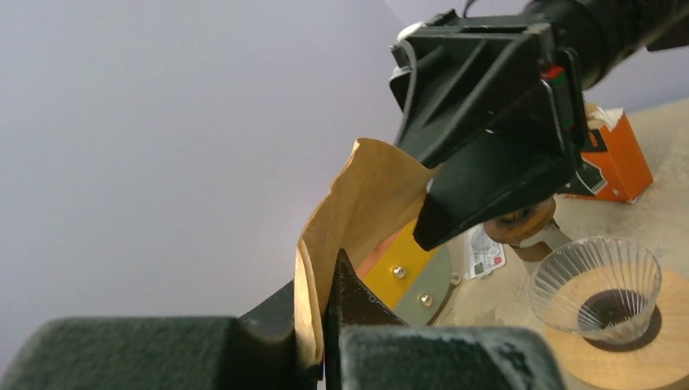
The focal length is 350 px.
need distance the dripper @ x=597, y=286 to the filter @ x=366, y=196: 30.0 centimeters.
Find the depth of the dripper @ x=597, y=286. 31.5 centimeters.
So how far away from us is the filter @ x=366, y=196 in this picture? 12.8 centimeters.
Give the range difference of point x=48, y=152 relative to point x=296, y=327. 48.5 centimeters.
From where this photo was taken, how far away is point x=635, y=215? 51.4 centimeters.
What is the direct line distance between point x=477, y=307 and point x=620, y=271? 33.3 centimeters.
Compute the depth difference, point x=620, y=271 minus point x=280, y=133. -44.0 centimeters.
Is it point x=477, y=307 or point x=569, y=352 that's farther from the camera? Point x=477, y=307.
